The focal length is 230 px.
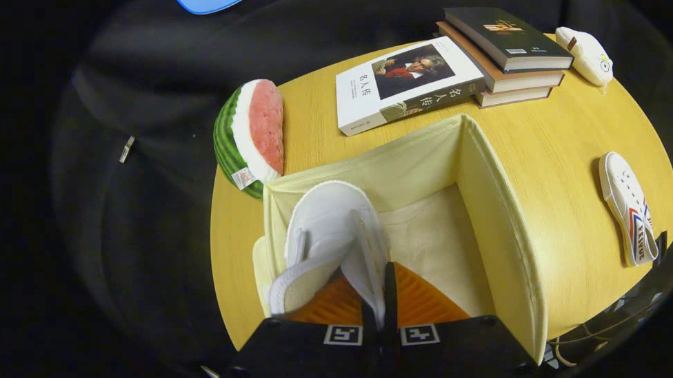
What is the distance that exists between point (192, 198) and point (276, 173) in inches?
28.76

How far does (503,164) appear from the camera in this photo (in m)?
0.276

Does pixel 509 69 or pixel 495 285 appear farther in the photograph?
pixel 509 69

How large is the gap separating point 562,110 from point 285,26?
730 mm

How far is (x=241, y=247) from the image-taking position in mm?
493

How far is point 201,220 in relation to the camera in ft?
3.030

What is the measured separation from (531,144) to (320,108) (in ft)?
1.404

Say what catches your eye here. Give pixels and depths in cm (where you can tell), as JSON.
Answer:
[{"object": "white canvas shoe", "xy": [332, 236]}, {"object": "watermelon-slice plush", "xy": [252, 137], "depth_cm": 41.7}, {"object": "wooden table", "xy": [554, 127], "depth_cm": 24.6}, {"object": "small white plush toy", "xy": [586, 54]}, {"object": "white-covered book", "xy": [406, 86], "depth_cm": 32.7}, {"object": "open cream fabric storage box", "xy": [500, 223]}]

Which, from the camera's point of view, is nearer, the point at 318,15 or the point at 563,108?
the point at 563,108

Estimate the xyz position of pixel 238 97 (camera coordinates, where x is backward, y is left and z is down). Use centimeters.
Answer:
(-41.6, 22.1, -21.5)

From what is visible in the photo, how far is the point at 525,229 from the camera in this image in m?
0.110

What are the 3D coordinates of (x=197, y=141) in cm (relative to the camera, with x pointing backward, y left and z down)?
(-85.7, 63.6, -22.4)

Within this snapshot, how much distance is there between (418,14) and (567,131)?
1.816 ft

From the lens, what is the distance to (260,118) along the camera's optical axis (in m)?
0.424

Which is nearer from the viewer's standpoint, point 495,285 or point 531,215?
point 495,285

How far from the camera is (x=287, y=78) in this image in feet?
2.133

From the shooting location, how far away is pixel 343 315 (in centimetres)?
8.6

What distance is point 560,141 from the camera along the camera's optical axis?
0.770 ft
